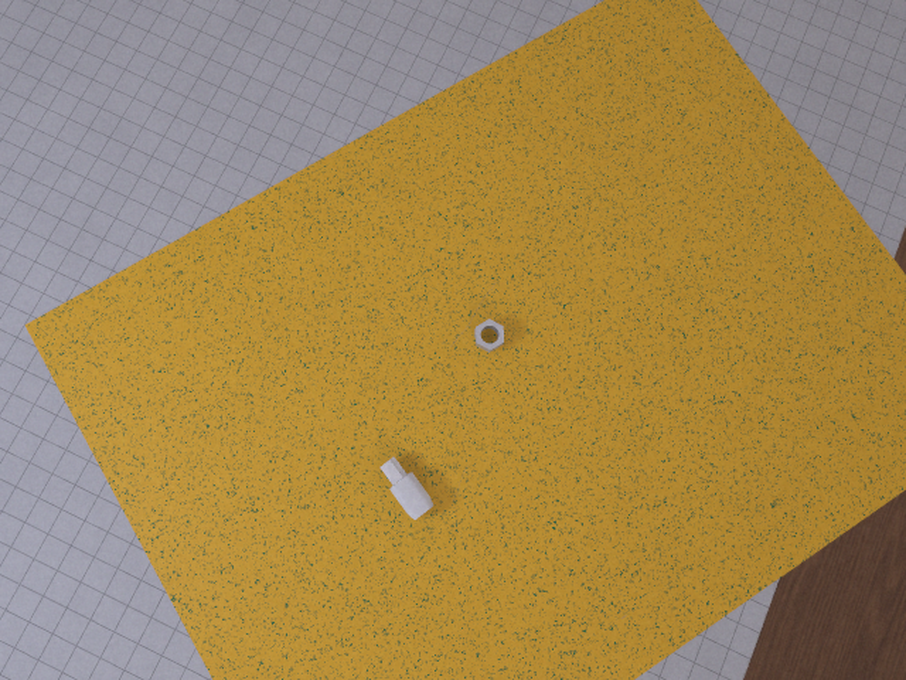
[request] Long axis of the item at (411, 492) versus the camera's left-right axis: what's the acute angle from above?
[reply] Approximately 53 deg.
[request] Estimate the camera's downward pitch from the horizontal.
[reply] Approximately 79 deg.
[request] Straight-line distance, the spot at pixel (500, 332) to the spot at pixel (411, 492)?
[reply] Approximately 12.4 cm.
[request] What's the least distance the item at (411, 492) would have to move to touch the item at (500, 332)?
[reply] Approximately 9.5 cm.
